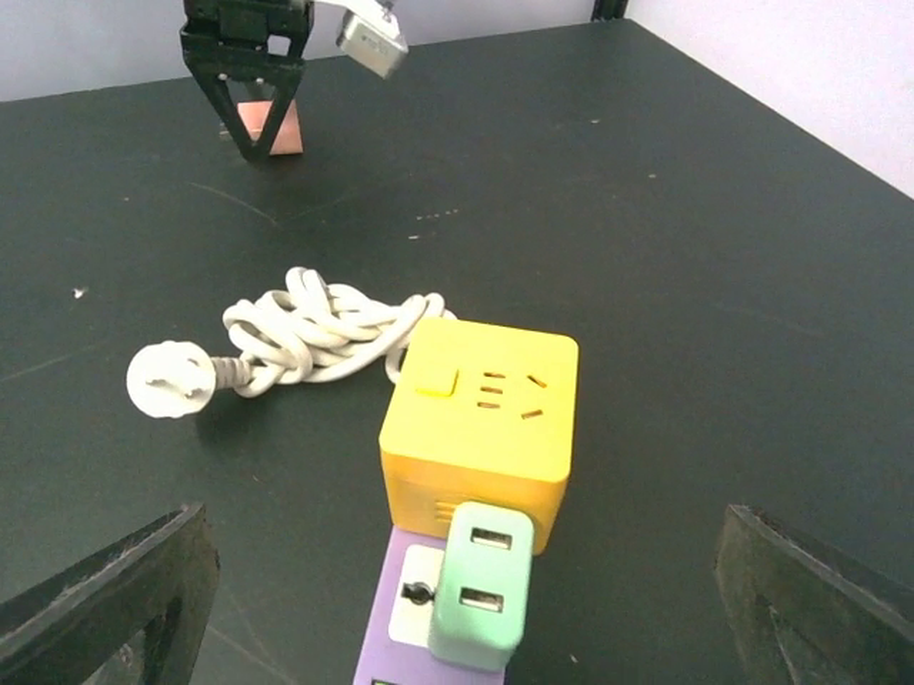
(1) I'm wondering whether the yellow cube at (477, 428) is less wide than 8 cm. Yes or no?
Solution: yes
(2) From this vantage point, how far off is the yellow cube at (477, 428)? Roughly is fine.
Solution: about 17 cm
